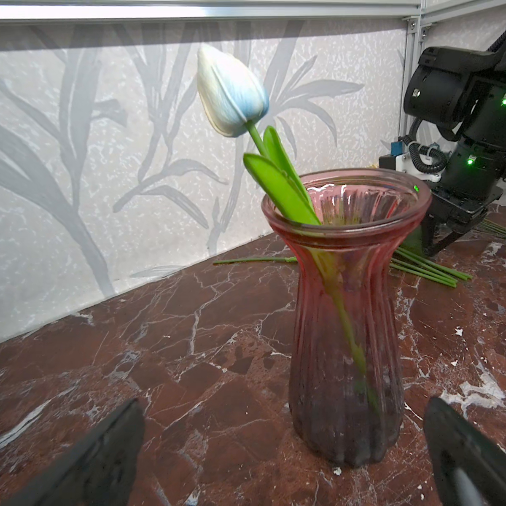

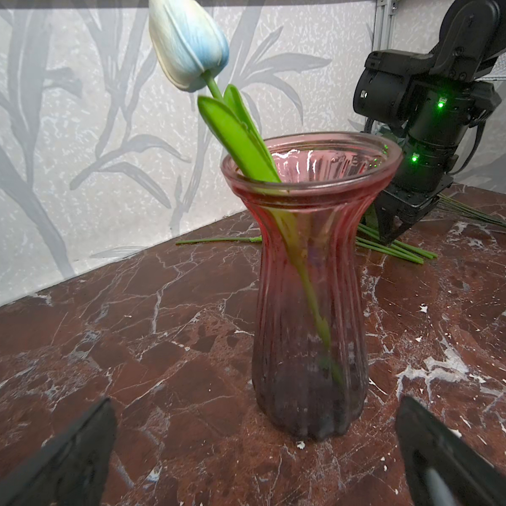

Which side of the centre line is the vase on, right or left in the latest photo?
Right.
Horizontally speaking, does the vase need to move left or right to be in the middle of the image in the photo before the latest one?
Left.
